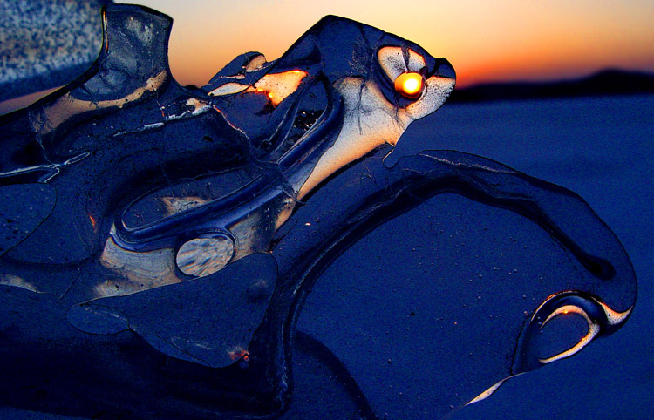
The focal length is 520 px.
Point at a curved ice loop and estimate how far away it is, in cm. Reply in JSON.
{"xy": [451, 277], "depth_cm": 16.7}
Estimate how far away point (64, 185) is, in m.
0.160
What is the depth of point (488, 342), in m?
0.167
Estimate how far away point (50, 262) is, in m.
0.163
